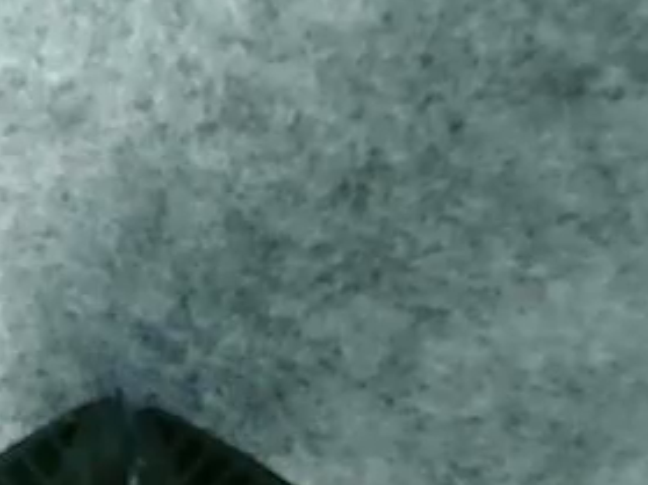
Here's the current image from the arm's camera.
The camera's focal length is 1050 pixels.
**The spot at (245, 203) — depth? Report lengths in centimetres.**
Somewhere near 10.6 centimetres.

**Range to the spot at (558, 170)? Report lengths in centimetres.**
10.9 centimetres.

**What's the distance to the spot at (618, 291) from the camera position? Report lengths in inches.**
It's 4.5 inches away.

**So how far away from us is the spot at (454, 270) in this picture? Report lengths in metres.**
Its depth is about 0.111 metres.

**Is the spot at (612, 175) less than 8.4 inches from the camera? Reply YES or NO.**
YES

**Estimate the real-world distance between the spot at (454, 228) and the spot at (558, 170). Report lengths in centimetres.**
Roughly 1.2 centimetres in a straight line.

